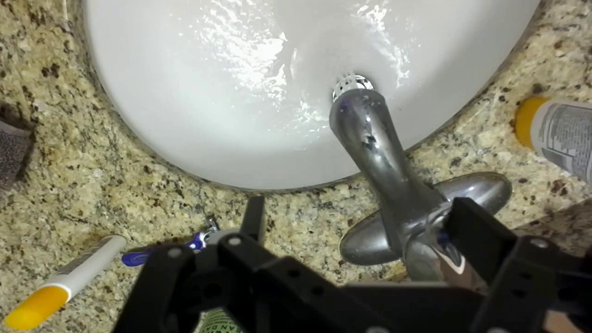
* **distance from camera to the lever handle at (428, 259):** 0.242 m
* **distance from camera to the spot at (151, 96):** 0.326 m
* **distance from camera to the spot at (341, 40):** 0.283 m
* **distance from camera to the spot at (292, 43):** 0.290 m
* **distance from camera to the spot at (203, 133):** 0.331 m
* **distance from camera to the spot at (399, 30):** 0.274 m
